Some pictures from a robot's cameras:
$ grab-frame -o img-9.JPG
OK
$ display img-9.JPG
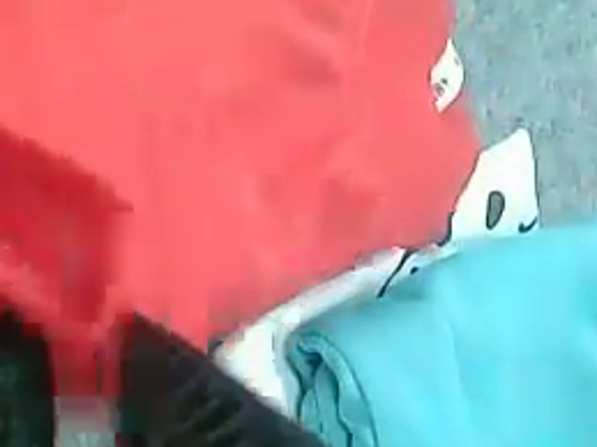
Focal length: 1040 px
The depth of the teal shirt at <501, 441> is 29cm.
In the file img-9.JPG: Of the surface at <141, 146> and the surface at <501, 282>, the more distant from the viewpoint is the surface at <501, 282>.
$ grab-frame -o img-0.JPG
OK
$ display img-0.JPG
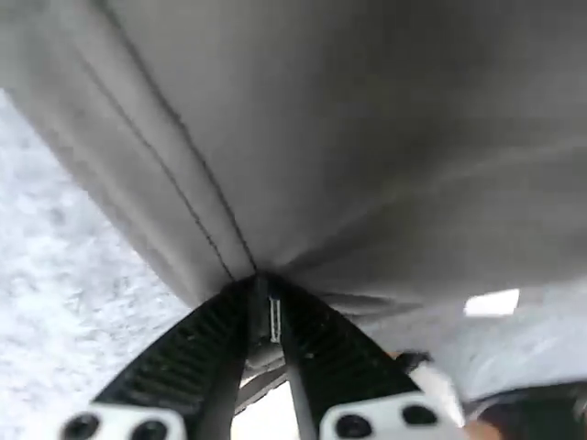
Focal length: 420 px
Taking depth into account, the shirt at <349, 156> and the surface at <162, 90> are 4cm apart.
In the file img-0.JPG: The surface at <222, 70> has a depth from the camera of 8cm.
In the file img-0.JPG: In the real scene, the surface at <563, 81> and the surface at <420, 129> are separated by 3cm, point to point.
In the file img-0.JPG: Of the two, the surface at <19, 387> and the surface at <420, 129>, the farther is the surface at <19, 387>.
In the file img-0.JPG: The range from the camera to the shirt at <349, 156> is 10cm.
